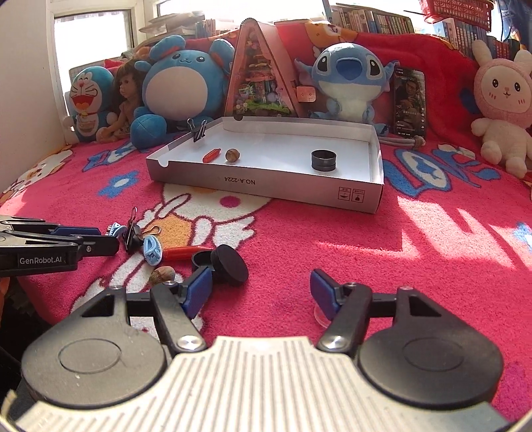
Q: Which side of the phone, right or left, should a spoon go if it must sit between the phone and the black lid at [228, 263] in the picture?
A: left
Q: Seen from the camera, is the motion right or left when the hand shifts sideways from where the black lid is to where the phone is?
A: right
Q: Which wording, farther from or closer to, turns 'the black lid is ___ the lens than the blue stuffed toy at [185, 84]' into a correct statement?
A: closer to
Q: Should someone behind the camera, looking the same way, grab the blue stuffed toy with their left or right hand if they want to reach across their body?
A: right
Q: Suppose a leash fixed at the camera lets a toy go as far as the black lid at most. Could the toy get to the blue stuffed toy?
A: no
